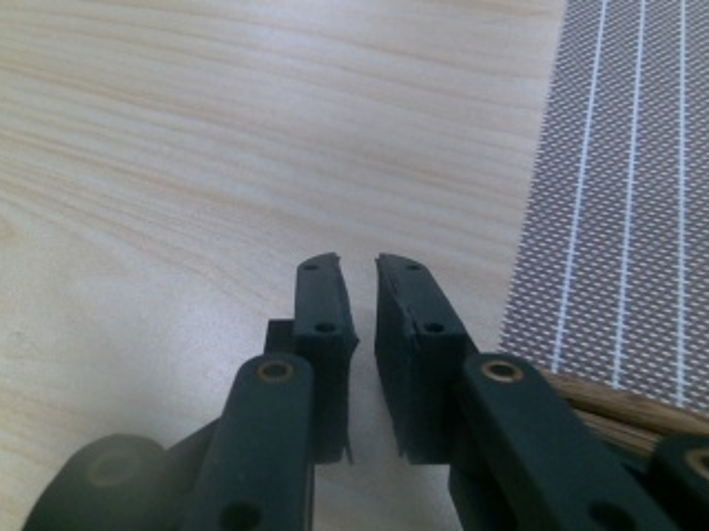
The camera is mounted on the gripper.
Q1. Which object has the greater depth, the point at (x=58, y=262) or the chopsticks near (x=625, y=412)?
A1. the point at (x=58, y=262)

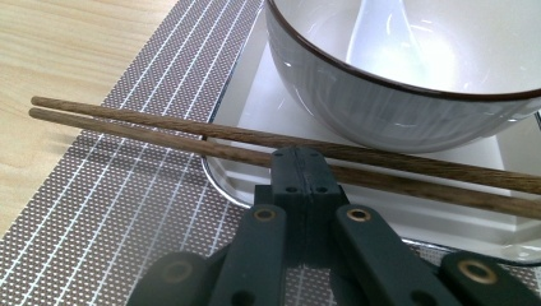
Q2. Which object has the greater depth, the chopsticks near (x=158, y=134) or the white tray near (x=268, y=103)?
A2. the white tray

